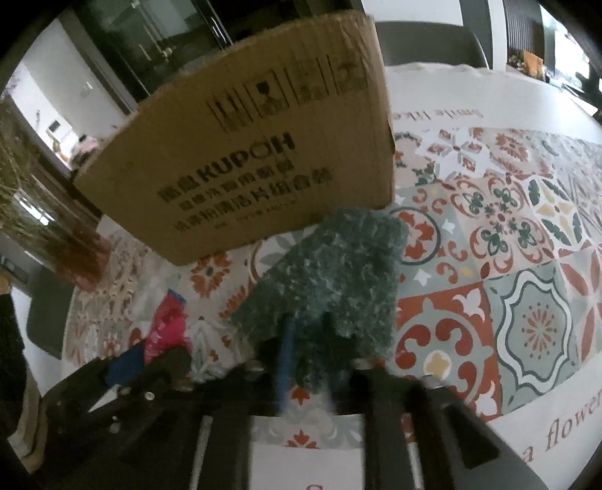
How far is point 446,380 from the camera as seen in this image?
0.370 feet

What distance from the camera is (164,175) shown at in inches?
4.94

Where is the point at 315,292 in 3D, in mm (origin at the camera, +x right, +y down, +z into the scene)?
(7, 20, 140)

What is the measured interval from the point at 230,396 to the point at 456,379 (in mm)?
134

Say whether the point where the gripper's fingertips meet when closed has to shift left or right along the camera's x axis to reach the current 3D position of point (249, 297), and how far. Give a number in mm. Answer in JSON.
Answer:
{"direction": "left", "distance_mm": 38}

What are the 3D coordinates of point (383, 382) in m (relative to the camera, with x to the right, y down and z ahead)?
(0.028, 0.043, 0.070)

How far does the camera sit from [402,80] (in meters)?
0.300

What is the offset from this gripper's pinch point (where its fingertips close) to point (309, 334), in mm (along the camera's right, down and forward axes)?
(2, 7, 2)

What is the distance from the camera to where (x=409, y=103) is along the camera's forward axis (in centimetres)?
25.8

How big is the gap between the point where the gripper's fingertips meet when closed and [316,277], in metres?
0.030

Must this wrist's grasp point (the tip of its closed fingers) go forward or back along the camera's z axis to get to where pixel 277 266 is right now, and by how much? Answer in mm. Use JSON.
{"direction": "forward", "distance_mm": 27}

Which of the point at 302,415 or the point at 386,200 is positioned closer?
the point at 302,415

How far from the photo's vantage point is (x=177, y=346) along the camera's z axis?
0.115 m

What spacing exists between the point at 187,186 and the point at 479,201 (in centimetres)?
23.8

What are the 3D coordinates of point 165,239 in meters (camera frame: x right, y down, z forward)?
(-0.129, -0.018, 0.188)

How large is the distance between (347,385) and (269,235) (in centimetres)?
15.2

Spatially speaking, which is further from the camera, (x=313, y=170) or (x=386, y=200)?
(x=386, y=200)

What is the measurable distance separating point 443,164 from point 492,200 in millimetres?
62

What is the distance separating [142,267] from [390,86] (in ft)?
1.587

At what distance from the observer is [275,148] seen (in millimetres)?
124

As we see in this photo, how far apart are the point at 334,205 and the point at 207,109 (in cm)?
11.3

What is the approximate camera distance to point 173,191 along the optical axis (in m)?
0.140

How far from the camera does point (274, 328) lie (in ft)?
0.452

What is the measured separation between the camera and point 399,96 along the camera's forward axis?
27.4 cm
